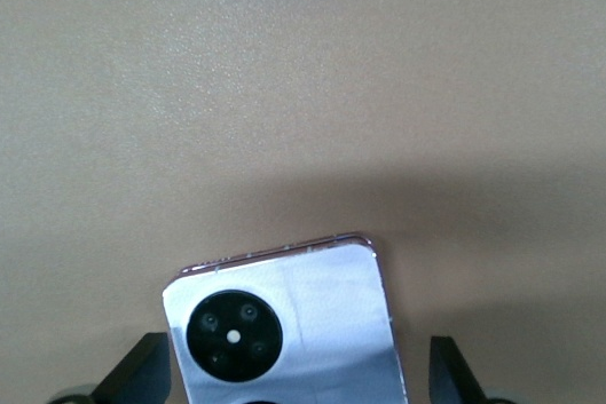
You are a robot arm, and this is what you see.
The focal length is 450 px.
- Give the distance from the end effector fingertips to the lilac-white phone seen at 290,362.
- Around 1.5 centimeters
